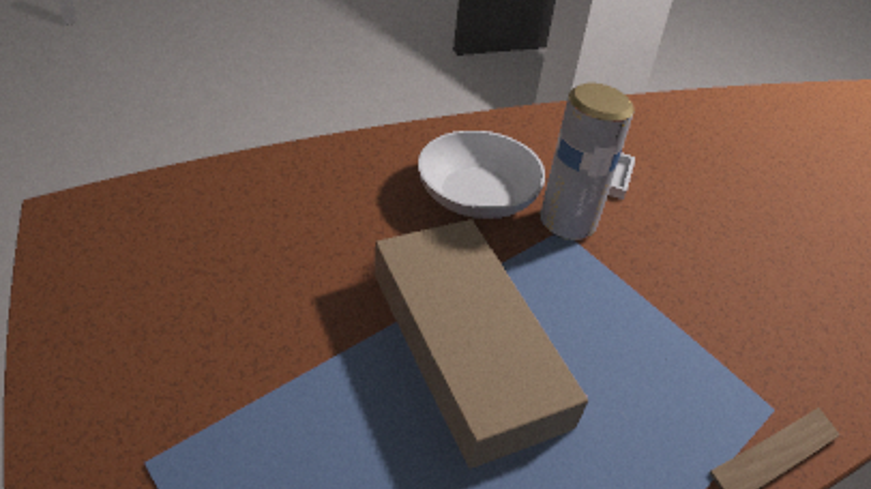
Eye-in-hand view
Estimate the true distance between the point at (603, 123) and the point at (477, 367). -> 20.8cm
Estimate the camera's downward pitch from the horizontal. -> 44°
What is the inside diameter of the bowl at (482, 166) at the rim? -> 11.0cm
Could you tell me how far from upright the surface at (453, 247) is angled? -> 90°
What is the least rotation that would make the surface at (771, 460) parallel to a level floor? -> 1°
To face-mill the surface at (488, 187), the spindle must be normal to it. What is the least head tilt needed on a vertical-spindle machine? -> 0°
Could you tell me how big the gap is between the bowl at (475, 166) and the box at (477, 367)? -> 2.6cm
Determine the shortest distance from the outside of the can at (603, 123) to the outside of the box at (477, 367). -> 7.8cm
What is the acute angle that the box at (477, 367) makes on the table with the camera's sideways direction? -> 67°
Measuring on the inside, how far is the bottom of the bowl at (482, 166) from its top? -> 2.8cm
